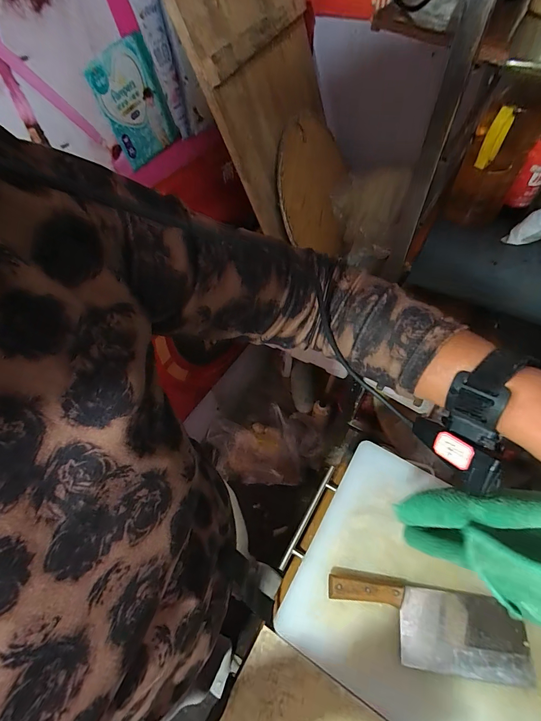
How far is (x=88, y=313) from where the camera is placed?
0.19 meters

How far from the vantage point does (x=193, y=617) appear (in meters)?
0.29

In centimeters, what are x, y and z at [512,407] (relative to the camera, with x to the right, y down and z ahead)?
(15.8, 3.0, 22.3)

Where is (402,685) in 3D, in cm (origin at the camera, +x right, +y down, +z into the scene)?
(18.6, 45.8, 48.2)

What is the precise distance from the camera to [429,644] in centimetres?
50.3

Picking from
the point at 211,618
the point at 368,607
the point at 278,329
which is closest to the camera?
the point at 278,329

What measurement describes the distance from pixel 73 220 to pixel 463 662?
27.86 inches

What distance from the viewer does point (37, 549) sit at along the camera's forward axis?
0.18m

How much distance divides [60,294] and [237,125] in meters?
0.68

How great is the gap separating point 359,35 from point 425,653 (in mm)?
1305

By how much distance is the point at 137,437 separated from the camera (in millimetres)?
215

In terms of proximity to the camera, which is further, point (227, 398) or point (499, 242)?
point (227, 398)

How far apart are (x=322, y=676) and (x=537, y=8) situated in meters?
1.04

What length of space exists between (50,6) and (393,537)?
3.180 ft

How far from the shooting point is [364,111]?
3.398 ft

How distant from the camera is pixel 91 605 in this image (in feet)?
0.63

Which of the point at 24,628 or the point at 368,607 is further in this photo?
the point at 368,607

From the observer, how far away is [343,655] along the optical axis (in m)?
0.50

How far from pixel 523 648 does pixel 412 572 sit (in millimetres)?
171

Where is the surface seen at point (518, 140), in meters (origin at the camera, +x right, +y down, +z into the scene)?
(0.445, -0.395, 0.615)

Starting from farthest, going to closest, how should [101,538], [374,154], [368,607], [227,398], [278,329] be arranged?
[227,398] → [374,154] → [368,607] → [278,329] → [101,538]

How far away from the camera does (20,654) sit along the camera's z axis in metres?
0.17

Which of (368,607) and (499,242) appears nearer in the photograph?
(368,607)
